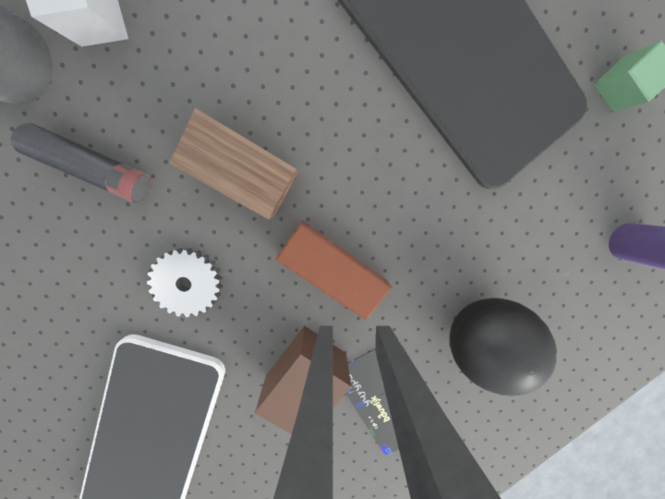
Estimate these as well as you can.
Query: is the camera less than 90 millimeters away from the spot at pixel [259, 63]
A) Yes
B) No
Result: B) No
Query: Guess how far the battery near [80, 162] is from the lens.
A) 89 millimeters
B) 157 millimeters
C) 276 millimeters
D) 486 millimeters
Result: B) 157 millimeters
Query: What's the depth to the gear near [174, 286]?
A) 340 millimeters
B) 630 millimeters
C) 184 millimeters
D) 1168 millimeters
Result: C) 184 millimeters
